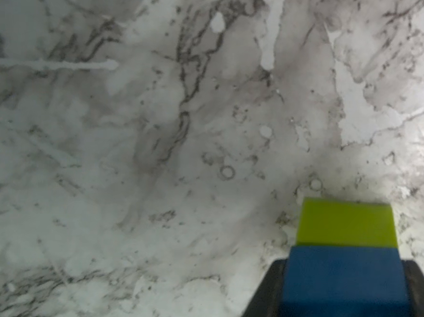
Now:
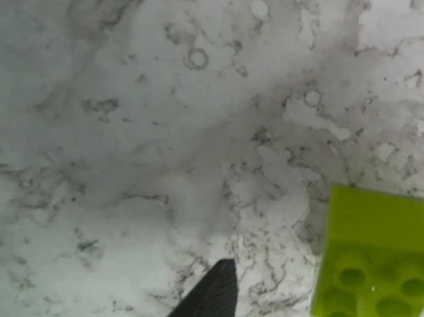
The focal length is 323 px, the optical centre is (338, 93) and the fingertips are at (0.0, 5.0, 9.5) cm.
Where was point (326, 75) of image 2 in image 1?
[323, 167]
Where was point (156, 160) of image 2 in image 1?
[207, 249]
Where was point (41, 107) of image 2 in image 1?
[121, 224]
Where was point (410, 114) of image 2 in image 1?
[393, 183]
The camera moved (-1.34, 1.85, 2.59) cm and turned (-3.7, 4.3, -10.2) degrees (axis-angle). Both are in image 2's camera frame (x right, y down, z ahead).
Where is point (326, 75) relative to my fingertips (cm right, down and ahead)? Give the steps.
In image 1: (323, 167)
Lens distortion: small, but non-square pixels can throw off triangulation
Depth by eye ~ 8.2 cm
Right of the camera = (x - centre x) * depth / focal length = (326 - 338) * 8.2 / 323 = -0.3 cm
Down from the camera = (y - centre y) * depth / focal length = (75 - 93) * 8.2 / 323 = -0.5 cm
From the fingertips = (right, down, depth) - fingertips = (-0.3, -0.5, 8.2) - (0.0, 5.0, 9.5) = (-0.3, -5.5, -1.3) cm
Is that point where the fingertips would close? no
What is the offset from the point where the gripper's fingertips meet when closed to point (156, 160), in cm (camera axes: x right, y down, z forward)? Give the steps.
In image 1: (207, 249)
Lens distortion: small, but non-square pixels can throw off triangulation
Depth by eye ~ 9.4 cm
Right of the camera = (x - centre x) * depth / focal length = (156 - 338) * 9.4 / 323 = -5.3 cm
Down from the camera = (y - centre y) * depth / focal length = (160 - 93) * 9.4 / 323 = 1.9 cm
From the fingertips = (right, down, depth) - fingertips = (-5.3, 1.9, 9.4) - (0.0, 5.0, 9.5) = (-5.3, -3.1, -0.1) cm
Is that point where the fingertips would close? no
